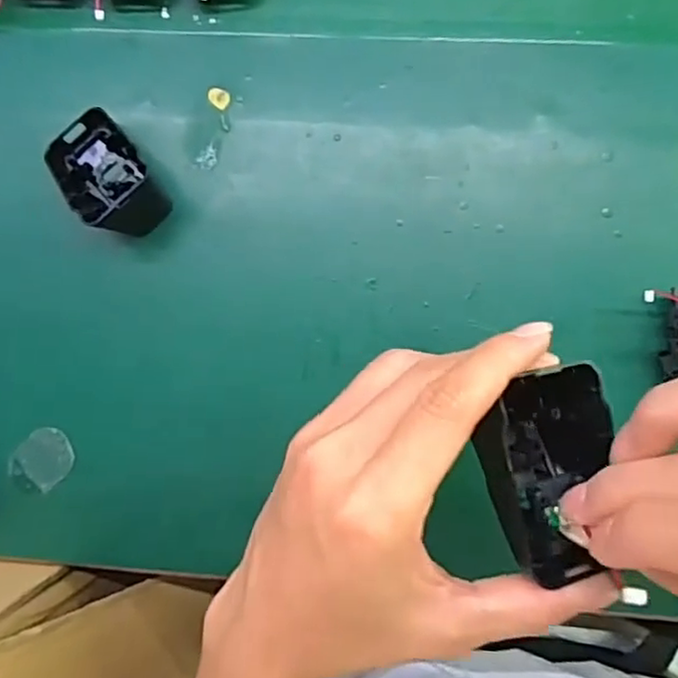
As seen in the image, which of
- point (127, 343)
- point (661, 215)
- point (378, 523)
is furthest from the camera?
point (127, 343)

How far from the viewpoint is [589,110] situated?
33.8 centimetres

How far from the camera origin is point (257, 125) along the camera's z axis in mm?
349

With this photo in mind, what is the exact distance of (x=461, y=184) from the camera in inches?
13.30

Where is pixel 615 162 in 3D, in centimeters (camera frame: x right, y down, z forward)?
(14.9, -9.6, 33.6)

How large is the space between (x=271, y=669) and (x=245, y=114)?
26.7cm

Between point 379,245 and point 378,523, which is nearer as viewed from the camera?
point 378,523

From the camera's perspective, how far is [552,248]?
33.6 centimetres

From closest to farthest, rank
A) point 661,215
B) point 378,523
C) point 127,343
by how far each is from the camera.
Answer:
point 378,523
point 661,215
point 127,343

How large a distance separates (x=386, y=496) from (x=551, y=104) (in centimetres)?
24.7

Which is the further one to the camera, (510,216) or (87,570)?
(87,570)

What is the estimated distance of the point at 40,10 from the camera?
361mm

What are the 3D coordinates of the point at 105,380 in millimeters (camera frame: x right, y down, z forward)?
(-135, 23, 380)

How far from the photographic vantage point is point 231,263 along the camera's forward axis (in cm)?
36.0

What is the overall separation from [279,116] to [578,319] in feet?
0.64

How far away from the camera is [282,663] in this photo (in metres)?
0.23

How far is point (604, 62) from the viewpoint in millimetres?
340

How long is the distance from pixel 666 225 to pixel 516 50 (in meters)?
0.12

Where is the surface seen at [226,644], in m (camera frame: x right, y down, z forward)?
(-0.041, 0.110, 0.246)

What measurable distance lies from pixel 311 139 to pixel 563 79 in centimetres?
14.2

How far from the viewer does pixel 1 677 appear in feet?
0.97

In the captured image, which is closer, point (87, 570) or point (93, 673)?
point (93, 673)

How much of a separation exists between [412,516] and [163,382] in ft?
0.73
